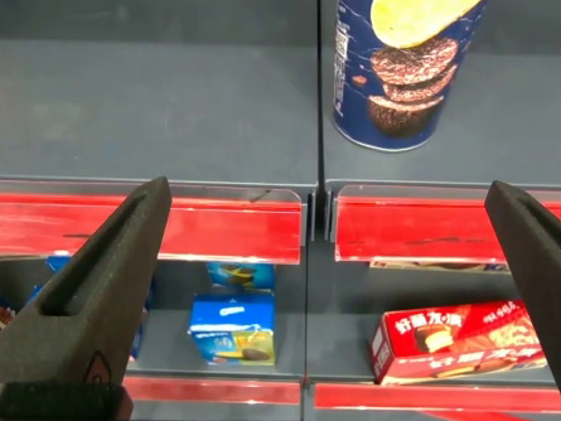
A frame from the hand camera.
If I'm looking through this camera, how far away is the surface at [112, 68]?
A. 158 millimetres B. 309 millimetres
B. 309 millimetres
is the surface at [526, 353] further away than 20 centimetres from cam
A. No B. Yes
B. Yes
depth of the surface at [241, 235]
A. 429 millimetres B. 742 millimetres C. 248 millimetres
C. 248 millimetres
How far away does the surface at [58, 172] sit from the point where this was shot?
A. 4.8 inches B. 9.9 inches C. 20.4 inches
B. 9.9 inches
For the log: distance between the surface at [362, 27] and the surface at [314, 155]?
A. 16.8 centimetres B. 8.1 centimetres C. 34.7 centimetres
B. 8.1 centimetres
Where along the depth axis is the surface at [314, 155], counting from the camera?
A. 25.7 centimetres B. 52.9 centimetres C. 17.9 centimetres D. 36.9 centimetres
A. 25.7 centimetres
